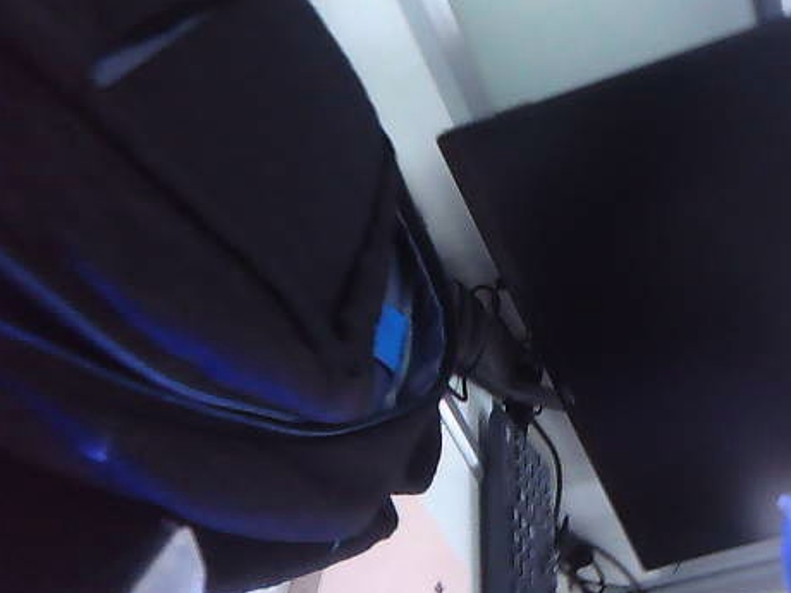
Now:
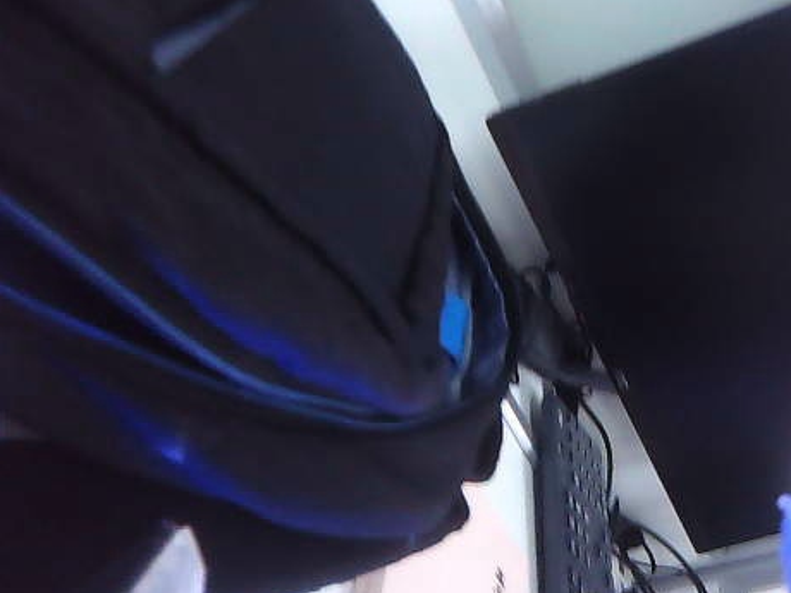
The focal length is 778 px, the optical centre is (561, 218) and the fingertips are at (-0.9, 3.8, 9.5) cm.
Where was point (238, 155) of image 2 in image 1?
[169, 168]
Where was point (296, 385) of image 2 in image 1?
[217, 390]
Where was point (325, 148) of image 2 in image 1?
[264, 161]
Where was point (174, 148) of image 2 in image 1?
[106, 161]
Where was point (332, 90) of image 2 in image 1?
[273, 103]
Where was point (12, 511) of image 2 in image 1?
out of view
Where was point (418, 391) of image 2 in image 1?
[342, 398]
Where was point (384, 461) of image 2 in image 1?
[309, 467]
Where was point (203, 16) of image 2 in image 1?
[149, 32]
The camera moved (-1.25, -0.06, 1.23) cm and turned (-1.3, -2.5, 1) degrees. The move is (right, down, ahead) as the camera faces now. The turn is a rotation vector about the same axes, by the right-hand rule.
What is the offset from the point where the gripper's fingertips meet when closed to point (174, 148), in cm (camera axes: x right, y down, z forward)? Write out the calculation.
In image 1: (106, 161)
Lens distortion: small
Without the rotation = (106, 161) rotated by (1.3, 2.5, -1) degrees = (149, 152)
Disparity in x = 149 - 174 = -25 px
Pixels from centre = 149 - 561 = -412 px
Depth = (focal length × move right - pixels from centre × move ahead) / disparity = (778 × (-1.25) - (-412) × 1.23) / (-25) = (-972.5 - (-506.76)) / (-25) = -465.74 / (-25) = 18.6 cm
Right of the camera = (x - centre x) × depth / focal length = (174 - 561) × 18.6 / 778 = -9.3 cm
Down from the camera = (y - centre y) × depth / focal length = (148 - 218) × 18.6 / 778 = -1.7 cm
From the fingertips = (right, down, depth) - fingertips = (-9.3, -1.7, 18.6) - (-0.9, 3.8, 9.5) = (-8.4, -5.5, 9.1) cm
If I closed now, would that point be between the fingertips? no
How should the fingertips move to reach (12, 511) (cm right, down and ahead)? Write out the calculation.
In image 1: out of view, so can't triangulate
Depth by eye ≈ 16.1 cm
Right of the camera = (x - centre x) × depth / focal length = (12 - 561) × 16.1 / 778 = -11.4 cm
Down from the camera = (y - centre y) × depth / focal length = (511 - 218) × 16.1 / 778 = 6.1 cm
From the fingertips = (right, down, depth) - fingertips = (-11.4, 6.1, 16.1) - (-0.9, 3.8, 9.5) = (-10.5, 2.3, 6.6) cm
If I closed now, would that point be between the fingertips? no
